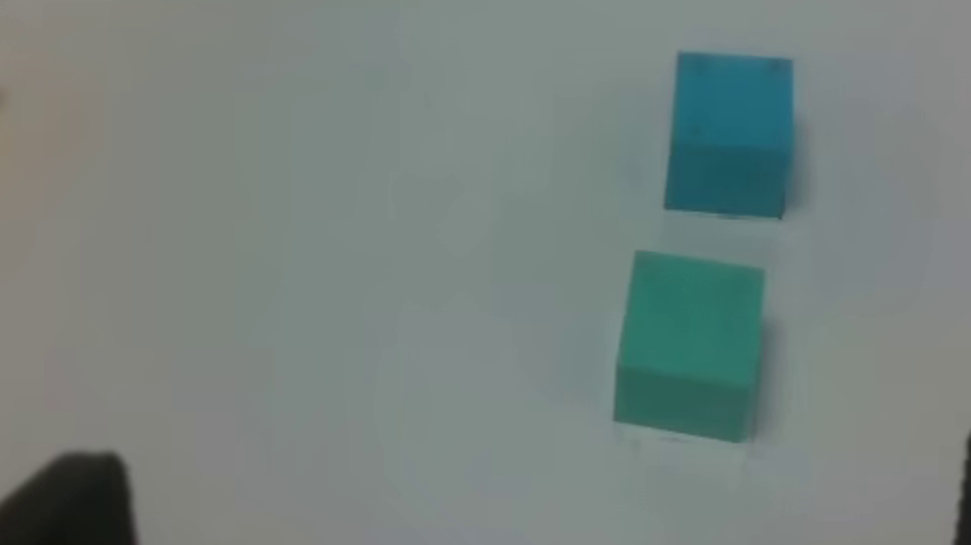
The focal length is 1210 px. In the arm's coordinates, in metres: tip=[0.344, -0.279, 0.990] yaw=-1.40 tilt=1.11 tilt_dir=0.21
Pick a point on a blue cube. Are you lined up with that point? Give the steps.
Blue cube: at (730, 132)
Going straight down, the gripper lands: below the image
Offset right in the image ≈ 0.068 m
Offset up in the image ≈ 0.220 m
Image right, in the arm's axes = (cos(yaw), sin(yaw)) = (cos(-1.40), sin(-1.40)) = (0.170, -0.985)
Image up, in the arm's axes = (-sin(yaw), cos(yaw)) = (0.985, 0.170)
Move = offset right × image right + offset up × image up = 0.068 × (0.170, -0.985) + 0.220 × (0.985, 0.170) = (0.228, -0.030) m
Target = tip + move = (0.344, -0.279) + (0.228, -0.030) = (0.572, -0.309) m
Length of the move = √(0.228² + (-0.030)²) = 0.230 m
Lined up (within 0.02 m)? 0.230 ≥ 0.02, so no
